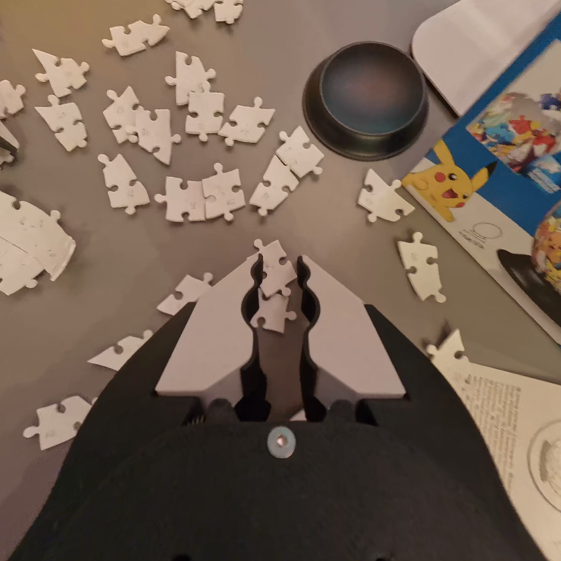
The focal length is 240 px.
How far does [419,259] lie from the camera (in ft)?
0.51

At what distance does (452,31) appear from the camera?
17.8 centimetres

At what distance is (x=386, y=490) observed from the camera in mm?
43

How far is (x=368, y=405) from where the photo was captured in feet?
0.20

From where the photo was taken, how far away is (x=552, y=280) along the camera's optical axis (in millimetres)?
126

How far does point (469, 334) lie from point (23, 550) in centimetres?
19.9

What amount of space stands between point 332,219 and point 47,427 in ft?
0.71

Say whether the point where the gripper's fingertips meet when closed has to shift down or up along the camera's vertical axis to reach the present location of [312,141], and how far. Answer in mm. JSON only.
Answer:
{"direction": "up", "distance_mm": 85}

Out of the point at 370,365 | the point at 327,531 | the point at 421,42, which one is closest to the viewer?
the point at 327,531

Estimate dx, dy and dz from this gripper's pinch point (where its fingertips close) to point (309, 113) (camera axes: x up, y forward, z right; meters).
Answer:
(0.104, 0.015, 0.020)

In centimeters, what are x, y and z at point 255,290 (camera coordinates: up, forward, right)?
(-0.5, 10.4, -1.1)

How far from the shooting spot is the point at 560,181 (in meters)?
0.10

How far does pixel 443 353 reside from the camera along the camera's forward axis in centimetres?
14.7

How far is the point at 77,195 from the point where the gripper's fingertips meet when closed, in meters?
0.15

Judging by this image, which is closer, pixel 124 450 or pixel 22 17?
pixel 124 450

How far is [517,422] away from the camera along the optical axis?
14.3 cm

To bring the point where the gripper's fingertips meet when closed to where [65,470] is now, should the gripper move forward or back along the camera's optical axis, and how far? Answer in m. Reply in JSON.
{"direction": "back", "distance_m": 0.104}

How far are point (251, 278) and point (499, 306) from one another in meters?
0.16

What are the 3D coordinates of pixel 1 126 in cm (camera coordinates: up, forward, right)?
(10.0, 15.3, -18.1)

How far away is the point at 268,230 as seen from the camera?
6.32 inches

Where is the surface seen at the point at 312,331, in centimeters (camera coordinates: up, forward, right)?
(-1.8, 8.1, 1.1)

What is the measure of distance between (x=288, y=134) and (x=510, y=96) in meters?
0.12

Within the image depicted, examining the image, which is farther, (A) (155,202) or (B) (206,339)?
(A) (155,202)

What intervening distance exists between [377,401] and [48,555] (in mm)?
67

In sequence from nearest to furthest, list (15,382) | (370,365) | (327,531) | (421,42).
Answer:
(327,531) → (370,365) → (15,382) → (421,42)

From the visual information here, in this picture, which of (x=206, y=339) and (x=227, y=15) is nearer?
(x=206, y=339)

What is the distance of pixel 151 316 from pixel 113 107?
0.15 meters
